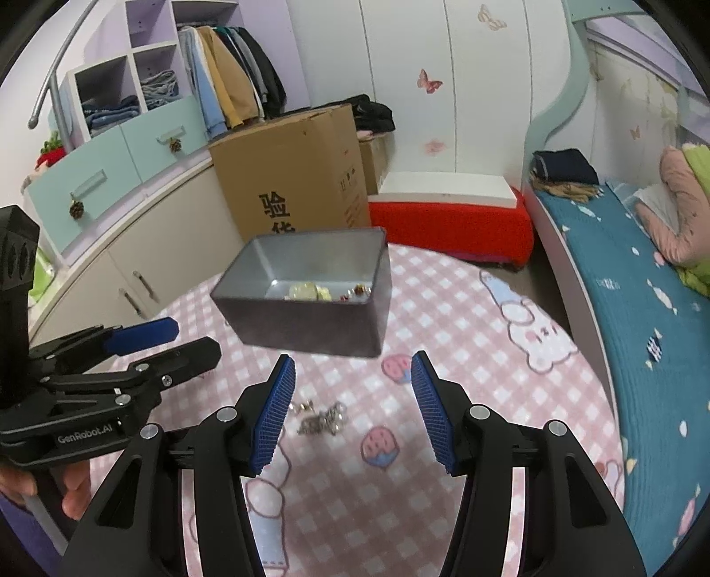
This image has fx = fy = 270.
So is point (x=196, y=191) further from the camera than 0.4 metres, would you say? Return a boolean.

true

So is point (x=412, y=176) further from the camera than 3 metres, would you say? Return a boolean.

false

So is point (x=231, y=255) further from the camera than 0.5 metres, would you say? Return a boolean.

true

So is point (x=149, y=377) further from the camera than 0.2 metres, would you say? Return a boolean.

false

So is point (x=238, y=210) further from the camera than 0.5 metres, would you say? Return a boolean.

true

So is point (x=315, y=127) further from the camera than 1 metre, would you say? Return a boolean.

false

